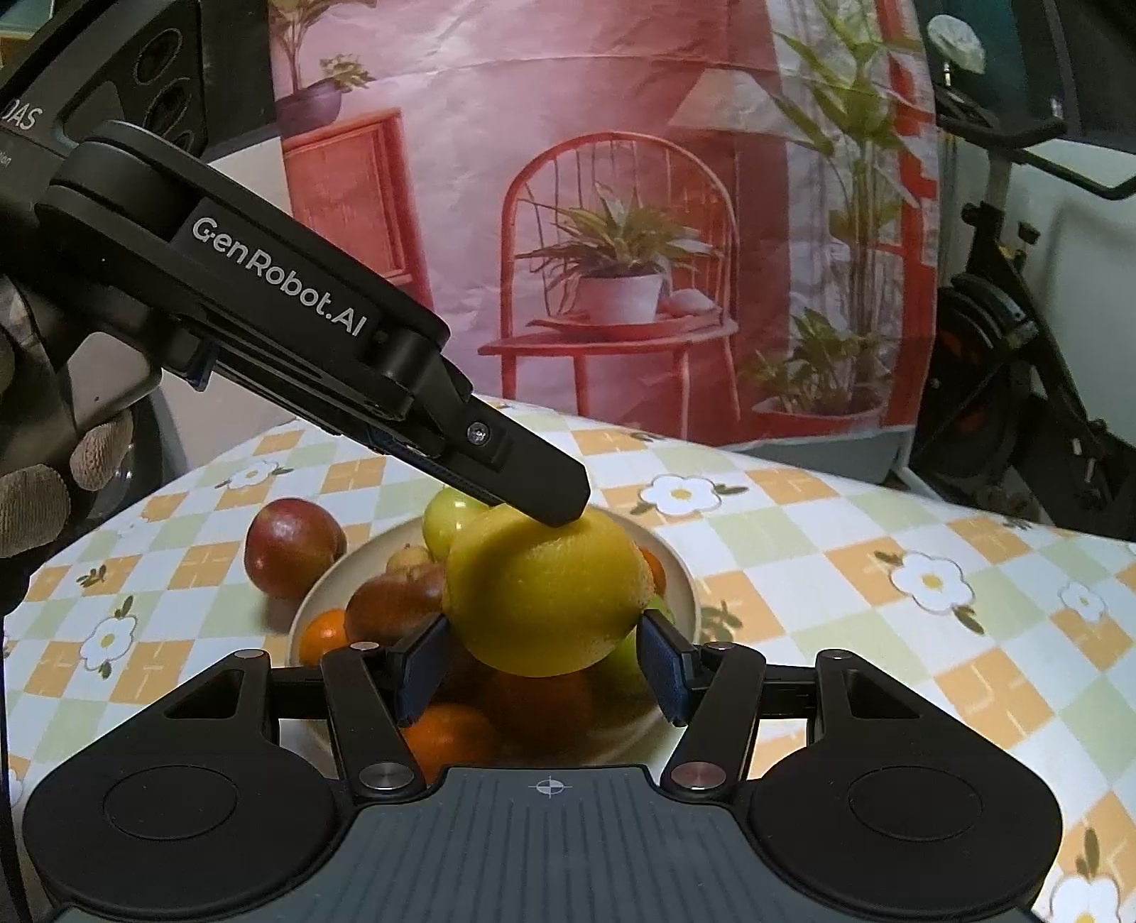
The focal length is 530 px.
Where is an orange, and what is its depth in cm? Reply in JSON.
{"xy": [321, 636], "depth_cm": 21.7}
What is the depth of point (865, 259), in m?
0.827
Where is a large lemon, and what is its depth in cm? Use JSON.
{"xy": [538, 601], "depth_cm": 12.5}
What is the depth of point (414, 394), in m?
0.095
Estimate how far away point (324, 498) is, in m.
0.413
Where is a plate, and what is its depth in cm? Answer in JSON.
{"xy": [621, 741], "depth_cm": 17.4}
